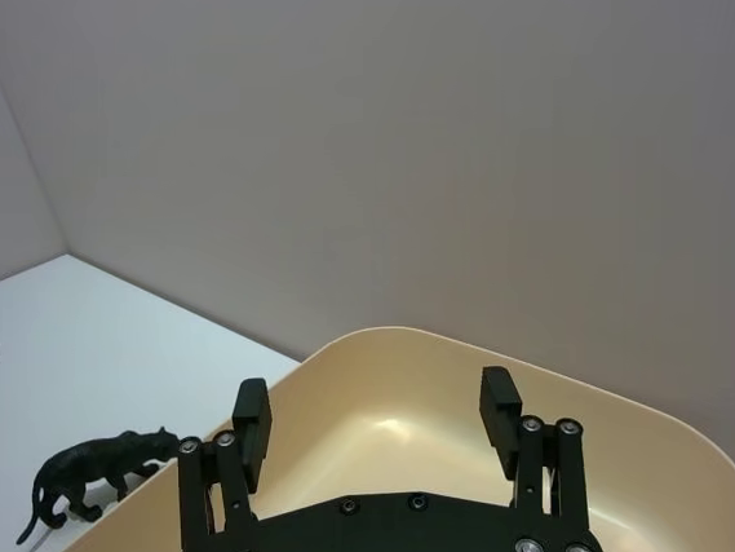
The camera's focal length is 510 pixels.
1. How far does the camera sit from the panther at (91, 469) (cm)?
32 centimetres
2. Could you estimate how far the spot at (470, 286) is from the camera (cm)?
31 centimetres
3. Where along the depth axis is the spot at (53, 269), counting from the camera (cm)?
66 centimetres
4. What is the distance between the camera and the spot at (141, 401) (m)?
0.45 metres
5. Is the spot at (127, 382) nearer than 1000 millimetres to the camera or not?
yes
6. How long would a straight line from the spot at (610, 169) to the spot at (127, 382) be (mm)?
435 millimetres
